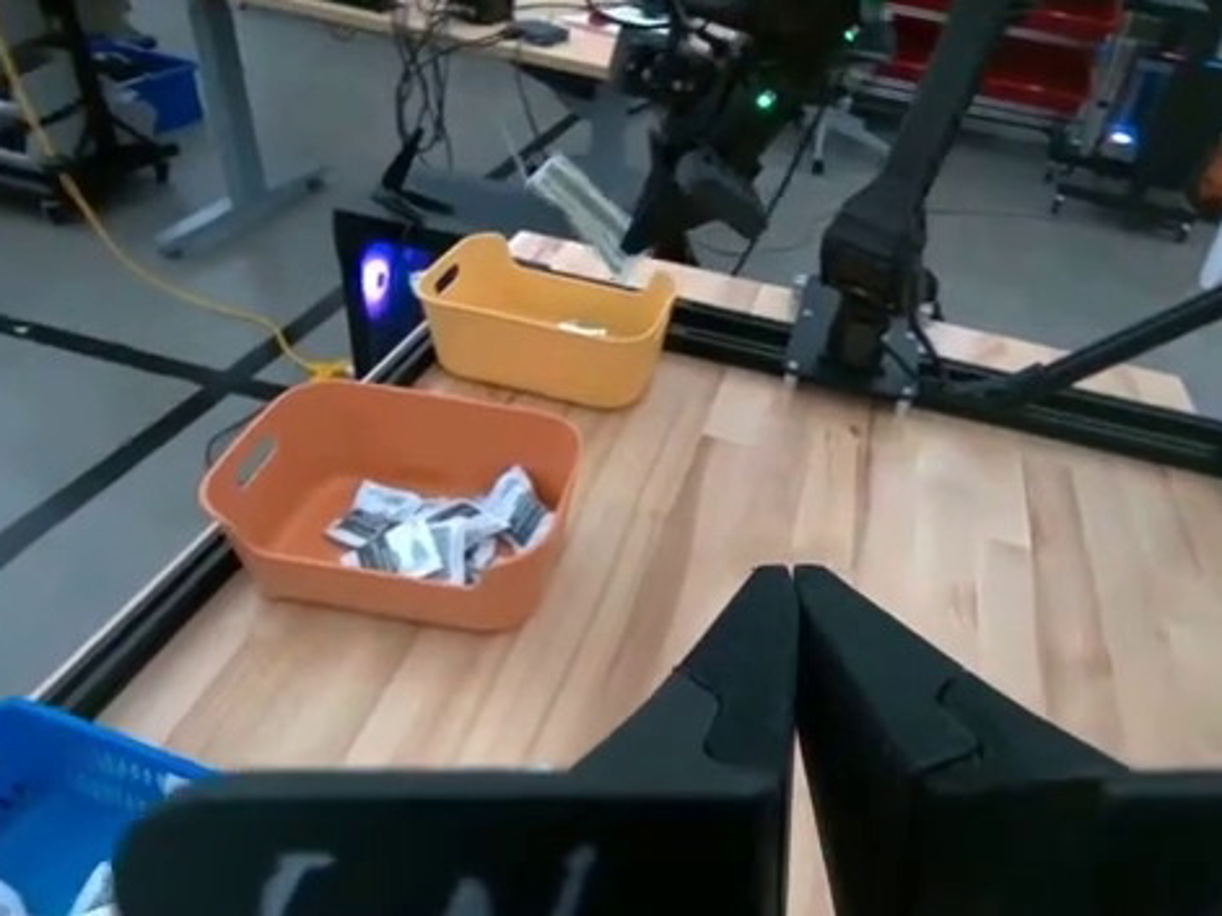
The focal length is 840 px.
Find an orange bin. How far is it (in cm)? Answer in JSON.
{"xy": [346, 432], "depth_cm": 58.1}
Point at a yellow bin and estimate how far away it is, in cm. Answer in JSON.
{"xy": [548, 336], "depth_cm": 66.8}
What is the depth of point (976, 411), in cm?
78.0
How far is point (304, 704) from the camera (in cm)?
46.3
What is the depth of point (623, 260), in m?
0.580
